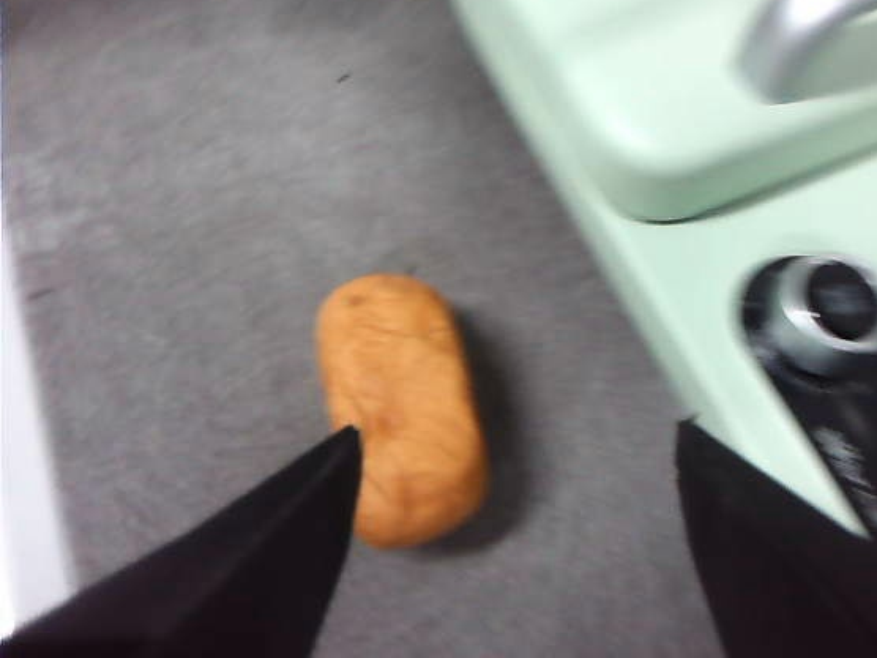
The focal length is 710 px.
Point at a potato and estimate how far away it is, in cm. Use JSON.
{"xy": [387, 335], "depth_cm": 23.0}
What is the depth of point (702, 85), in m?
0.23
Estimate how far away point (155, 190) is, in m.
0.30
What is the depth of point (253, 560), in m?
0.08
